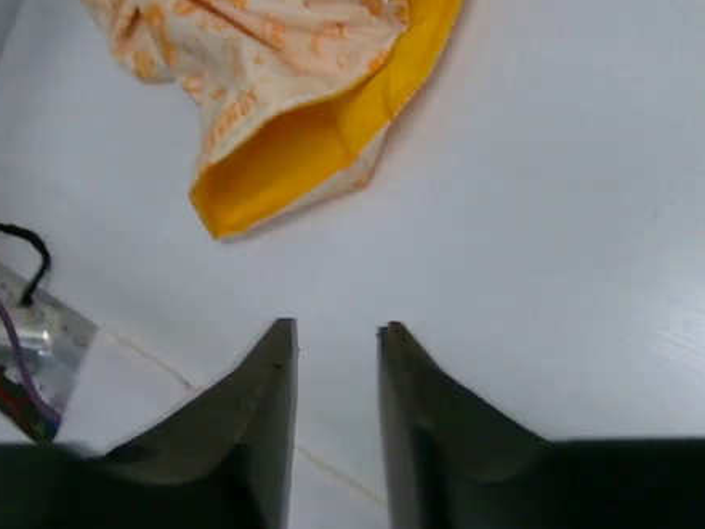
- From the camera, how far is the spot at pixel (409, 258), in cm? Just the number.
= 45.0
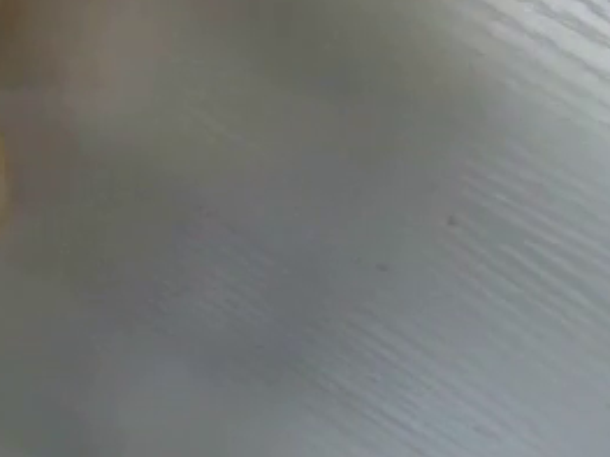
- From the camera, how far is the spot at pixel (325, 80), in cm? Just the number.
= 22.3
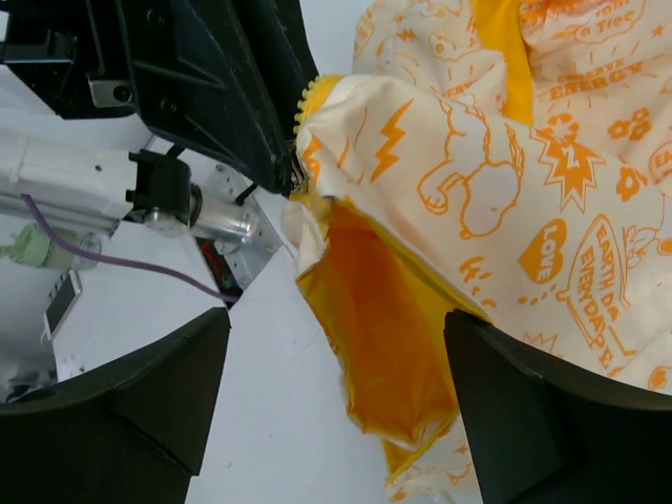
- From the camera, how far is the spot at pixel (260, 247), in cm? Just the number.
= 54.9
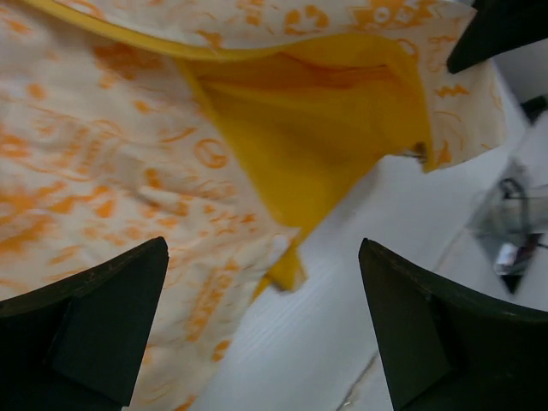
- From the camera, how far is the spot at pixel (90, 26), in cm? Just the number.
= 22.9
